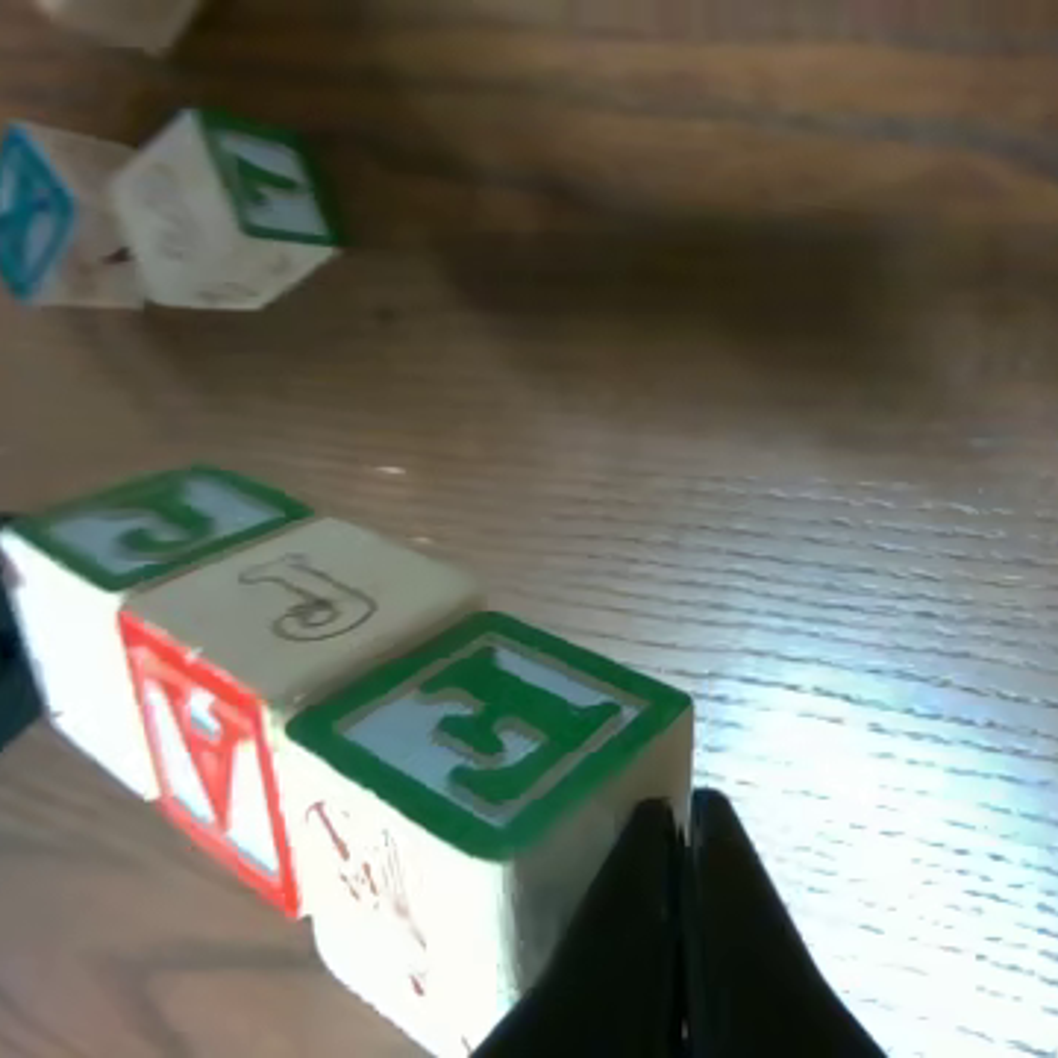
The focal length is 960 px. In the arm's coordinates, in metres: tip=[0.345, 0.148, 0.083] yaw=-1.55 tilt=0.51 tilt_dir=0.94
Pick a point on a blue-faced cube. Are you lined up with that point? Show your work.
Blue-faced cube: pixel (24, 216)
Where the gripper would land: (857, 653)
Offset right in the picture ≈ -0.184 m
Offset up in the picture ≈ 0.088 m
Picture right, in the arm's axes = (cos(yaw), sin(yaw)) = (cos(-1.55), sin(-1.55)) = (0.021, -1.000)
Picture up, in the arm's axes = (-sin(yaw), cos(yaw)) = (1.000, 0.021)
Move = offset right × picture right + offset up × picture up = -0.184 × (0.021, -1.000) + 0.088 × (1.000, 0.021) = (0.084, 0.186) m
Target = tip + move = (0.345, 0.148) + (0.084, 0.186) = (0.429, 0.334) m
Length of the move = √(0.084² + 0.186²) = 0.204 m
Lined up (within 0.02 m)? 0.204 ≥ 0.02, so no
